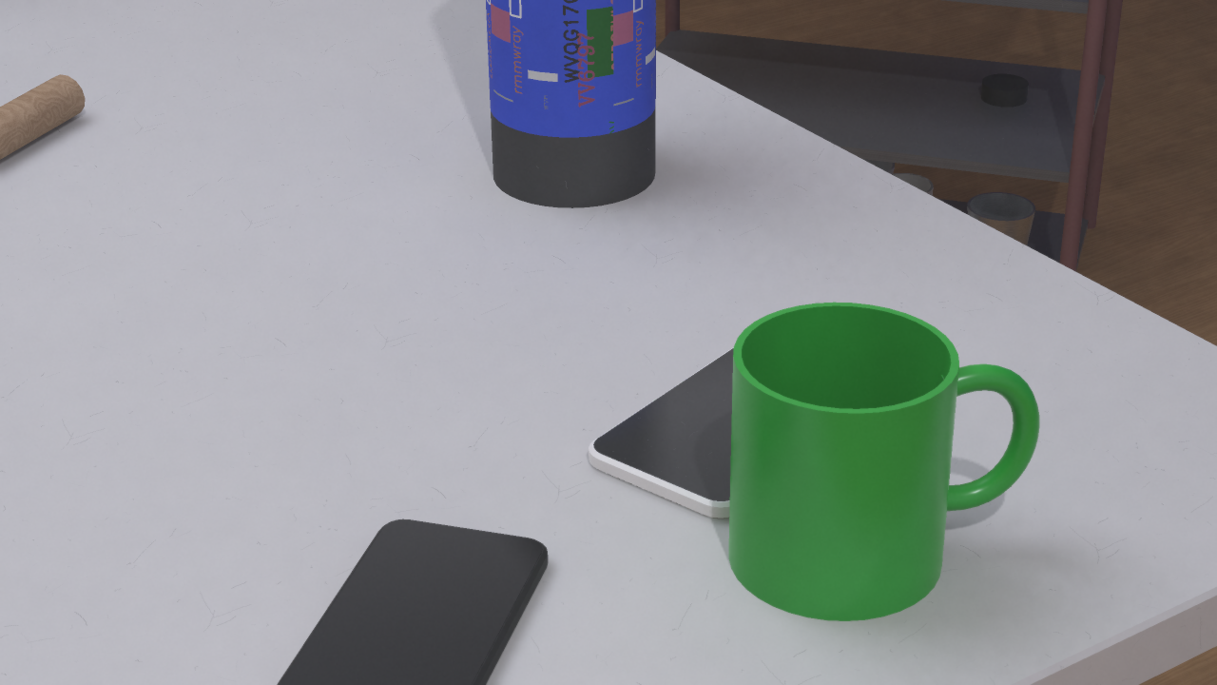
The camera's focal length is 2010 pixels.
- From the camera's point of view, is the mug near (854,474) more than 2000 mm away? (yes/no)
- No.
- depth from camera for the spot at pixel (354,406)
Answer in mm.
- 875 mm.
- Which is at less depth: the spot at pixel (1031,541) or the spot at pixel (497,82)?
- The spot at pixel (1031,541).
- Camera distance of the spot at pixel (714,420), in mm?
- 846 mm.
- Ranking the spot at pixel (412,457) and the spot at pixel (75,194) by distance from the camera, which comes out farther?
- The spot at pixel (75,194).
